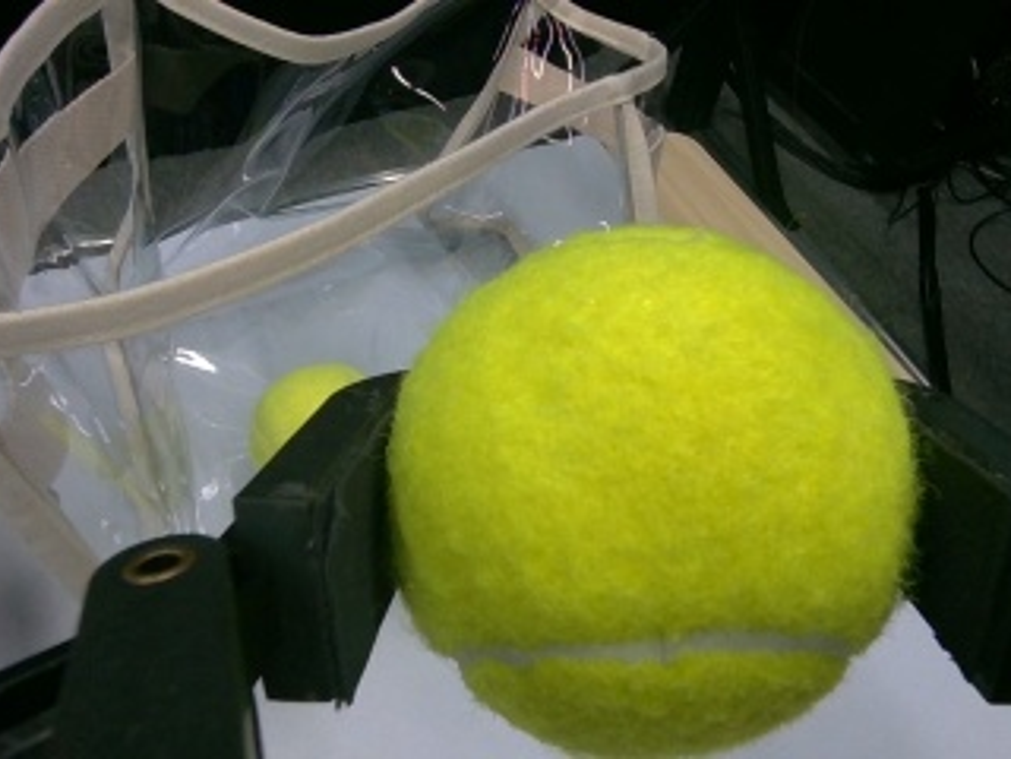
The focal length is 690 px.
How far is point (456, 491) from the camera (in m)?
0.073
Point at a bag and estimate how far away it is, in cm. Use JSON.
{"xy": [191, 279], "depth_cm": 14.7}
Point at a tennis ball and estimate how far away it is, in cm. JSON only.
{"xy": [655, 472], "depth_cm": 6.8}
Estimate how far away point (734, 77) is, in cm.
145.7
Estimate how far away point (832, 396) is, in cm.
7.3
